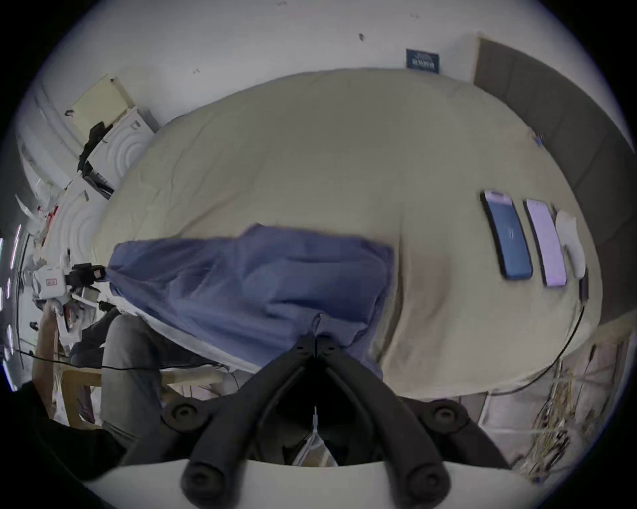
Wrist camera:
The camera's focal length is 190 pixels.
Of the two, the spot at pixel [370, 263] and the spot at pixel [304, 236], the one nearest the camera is the spot at pixel [370, 263].
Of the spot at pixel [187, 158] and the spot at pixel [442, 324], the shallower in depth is the spot at pixel [442, 324].
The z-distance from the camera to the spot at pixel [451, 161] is 25.7 centimetres.
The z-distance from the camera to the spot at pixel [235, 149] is 38.6 centimetres.
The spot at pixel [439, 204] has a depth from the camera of 23.2 centimetres.
